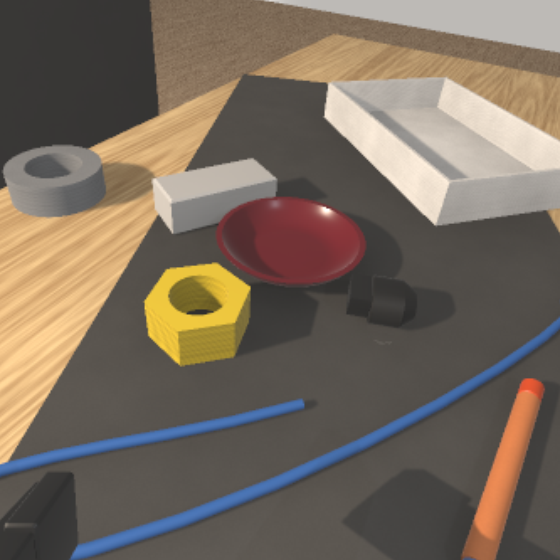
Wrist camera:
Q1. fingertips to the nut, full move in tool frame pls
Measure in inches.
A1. Left by 1.7 in, up by 0.8 in, forward by 4.7 in

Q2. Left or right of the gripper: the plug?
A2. Right

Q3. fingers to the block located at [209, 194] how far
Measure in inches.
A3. 7.5 in

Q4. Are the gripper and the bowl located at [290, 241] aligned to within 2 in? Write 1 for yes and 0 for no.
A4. 1

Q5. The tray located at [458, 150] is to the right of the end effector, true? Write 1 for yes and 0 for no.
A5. 1

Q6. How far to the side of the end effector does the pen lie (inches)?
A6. Right by 2.5 in

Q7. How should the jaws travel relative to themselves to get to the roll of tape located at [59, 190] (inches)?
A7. Left by 5.0 in, up by 2.6 in, forward by 7.0 in

